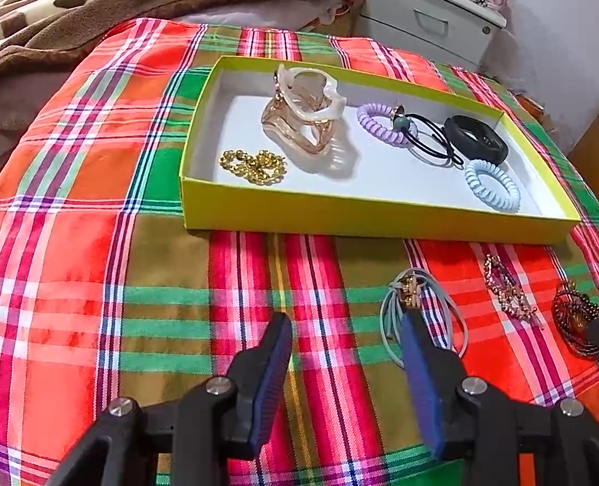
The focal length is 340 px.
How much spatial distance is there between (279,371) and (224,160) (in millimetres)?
139

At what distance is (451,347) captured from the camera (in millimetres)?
155

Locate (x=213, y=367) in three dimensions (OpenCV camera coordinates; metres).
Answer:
(-0.038, 0.053, 0.134)

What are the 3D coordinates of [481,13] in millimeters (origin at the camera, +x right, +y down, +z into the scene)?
(465, -619, 648)

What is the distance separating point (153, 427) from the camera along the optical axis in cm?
7.1

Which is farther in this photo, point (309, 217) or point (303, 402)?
point (309, 217)

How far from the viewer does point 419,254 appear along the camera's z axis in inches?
7.41

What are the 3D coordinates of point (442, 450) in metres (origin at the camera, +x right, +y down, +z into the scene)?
(0.031, 0.048, 0.061)

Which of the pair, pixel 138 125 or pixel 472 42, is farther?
pixel 472 42

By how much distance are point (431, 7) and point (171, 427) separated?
100.3 centimetres

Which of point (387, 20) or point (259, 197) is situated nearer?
point (259, 197)

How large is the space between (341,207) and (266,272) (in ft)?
0.16

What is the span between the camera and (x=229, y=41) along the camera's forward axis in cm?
31.1

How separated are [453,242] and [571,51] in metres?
1.39

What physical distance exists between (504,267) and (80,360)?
9.39 inches

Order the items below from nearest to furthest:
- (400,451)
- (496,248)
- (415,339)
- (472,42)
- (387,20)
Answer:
(415,339) < (400,451) < (496,248) < (472,42) < (387,20)

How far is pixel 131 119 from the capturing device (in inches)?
8.52

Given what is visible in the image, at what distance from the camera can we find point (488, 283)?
0.602 feet

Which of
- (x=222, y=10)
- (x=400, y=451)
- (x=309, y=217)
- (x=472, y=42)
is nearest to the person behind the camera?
(x=400, y=451)

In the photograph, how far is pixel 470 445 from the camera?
59mm

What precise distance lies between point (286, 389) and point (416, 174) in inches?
6.82

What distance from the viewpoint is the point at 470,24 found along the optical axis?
68.4 centimetres

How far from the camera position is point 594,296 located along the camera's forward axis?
197 millimetres
